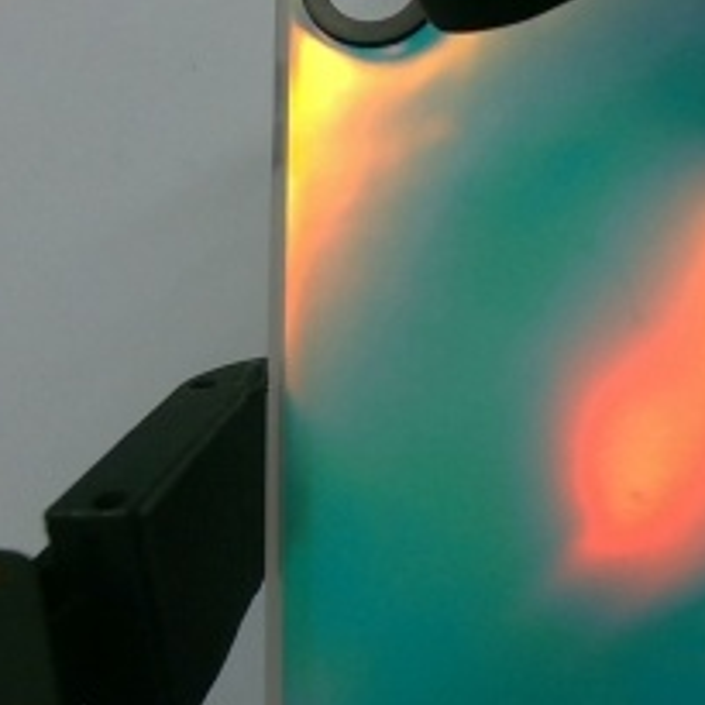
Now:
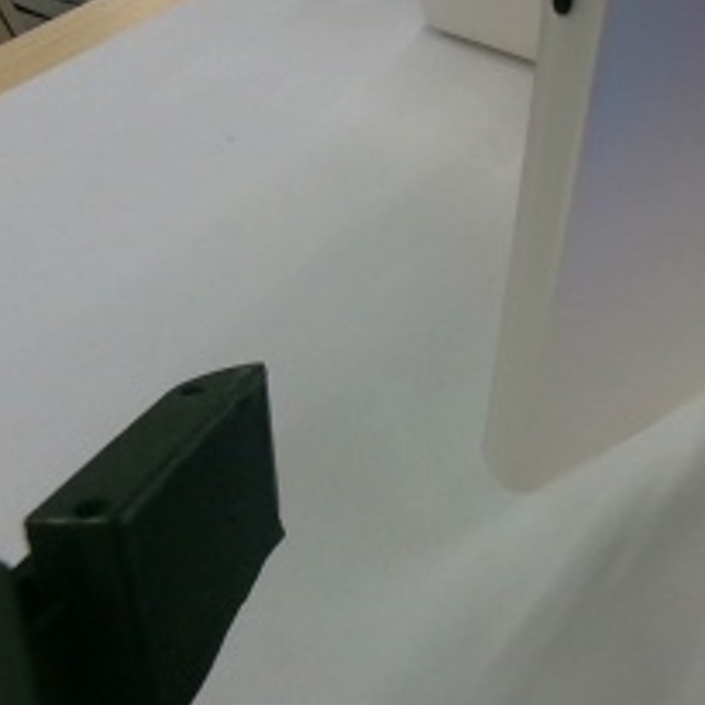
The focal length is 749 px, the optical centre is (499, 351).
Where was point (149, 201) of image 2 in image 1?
[121, 129]
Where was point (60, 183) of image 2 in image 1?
[31, 106]
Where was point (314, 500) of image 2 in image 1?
hidden
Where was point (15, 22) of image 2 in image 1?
out of view
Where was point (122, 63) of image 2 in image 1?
out of view
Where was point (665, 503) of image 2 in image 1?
hidden
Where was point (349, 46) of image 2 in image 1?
out of view
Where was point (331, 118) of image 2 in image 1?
hidden
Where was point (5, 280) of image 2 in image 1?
out of view
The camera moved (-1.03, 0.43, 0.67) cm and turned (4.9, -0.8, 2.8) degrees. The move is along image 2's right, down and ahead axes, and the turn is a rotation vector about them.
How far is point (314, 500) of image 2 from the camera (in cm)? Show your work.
Same point in image 1: hidden, so can't triangulate
Depth by eye: about 20.1 cm
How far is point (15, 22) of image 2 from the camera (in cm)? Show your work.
Same point in image 1: out of view, so can't triangulate
Depth by eye: about 149.9 cm
